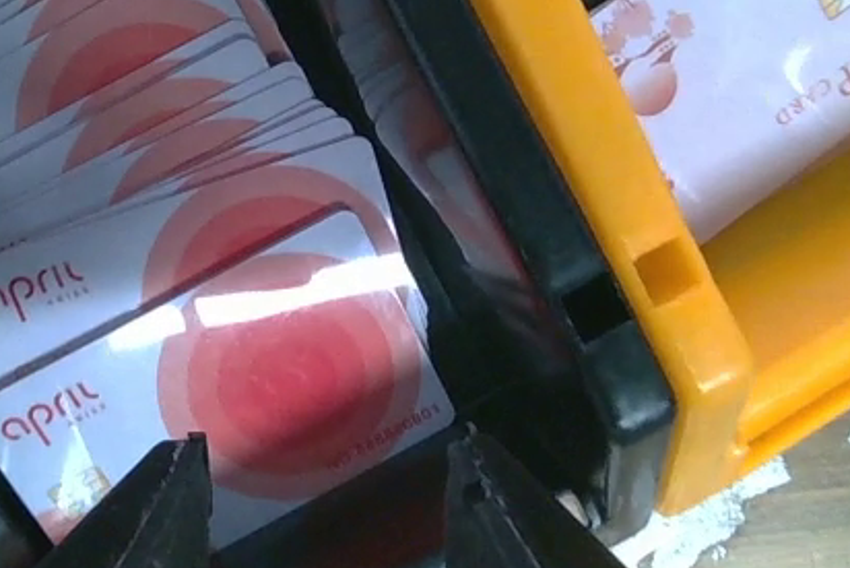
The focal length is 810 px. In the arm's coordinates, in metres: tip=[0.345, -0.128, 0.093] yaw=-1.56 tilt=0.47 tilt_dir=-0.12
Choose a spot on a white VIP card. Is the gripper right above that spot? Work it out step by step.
White VIP card: pixel (770, 44)
Going straight down, the gripper lands at: (305, 379)
Offset right in the picture ≈ 0.097 m
Offset up in the picture ≈ 0.067 m
Picture right, in the arm's axes = (cos(yaw), sin(yaw)) = (cos(-1.56), sin(-1.56)) = (0.011, -1.000)
Picture up, in the arm's axes = (-sin(yaw), cos(yaw)) = (1.000, 0.011)
Move = offset right × picture right + offset up × picture up = 0.097 × (0.011, -1.000) + 0.067 × (1.000, 0.011) = (0.068, -0.096) m
New position = tip + move = (0.345, -0.128) + (0.068, -0.096) = (0.413, -0.224) m
Length of the move = √(0.068² + (-0.096)²) = 0.118 m
Lined up (within 0.02 m)? 0.118 ≥ 0.02, so no
